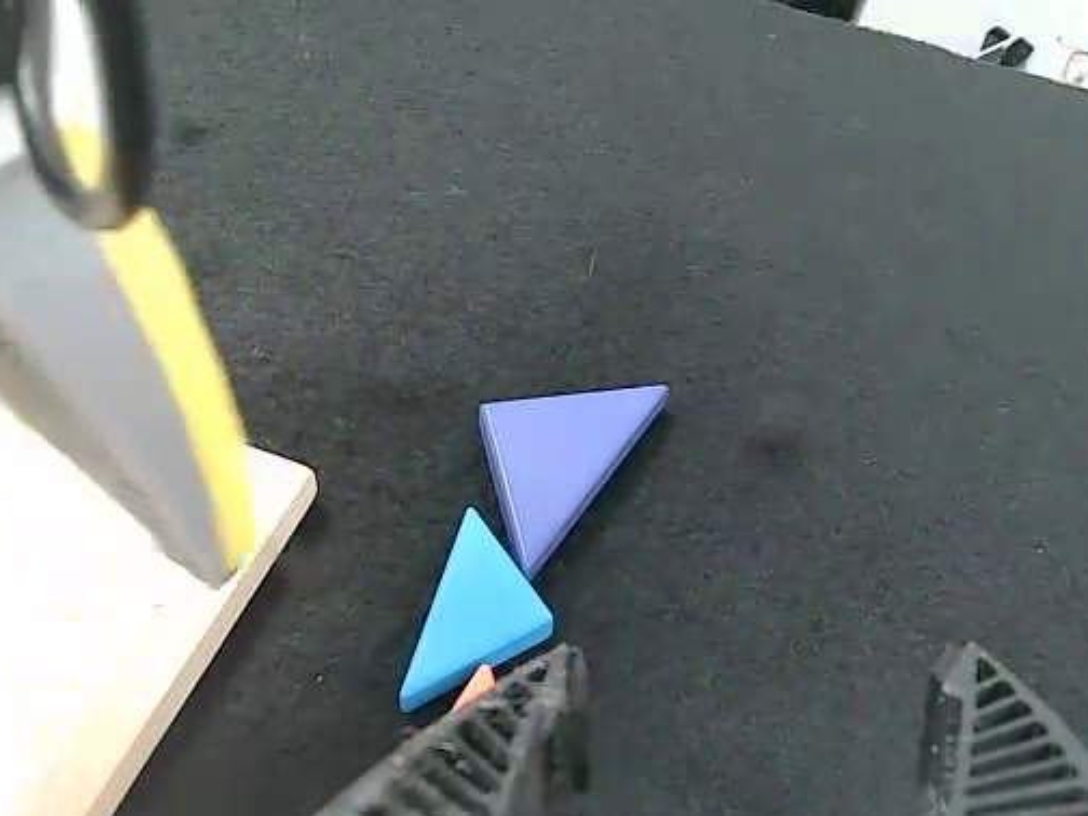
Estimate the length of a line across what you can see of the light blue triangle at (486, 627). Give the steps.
Physical size ~ 2.2 cm
Opposite edges: (431, 607), (536, 646)
Size in the image = sqrt((536 - 431)**2 + (646 - 607)**2) = 112 px
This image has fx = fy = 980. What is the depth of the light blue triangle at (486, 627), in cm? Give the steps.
Distance from the camera = focal length * physical size / size in the image = 980 * 2.2 / 112 = 19.2 cm
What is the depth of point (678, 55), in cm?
33.2
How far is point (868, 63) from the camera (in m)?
0.347
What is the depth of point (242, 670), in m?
0.188
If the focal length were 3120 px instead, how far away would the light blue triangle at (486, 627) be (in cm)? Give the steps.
Distance from the camera = focal length * physical size / size in the image = 3120 * 2.2 / 112 = 61.3 cm
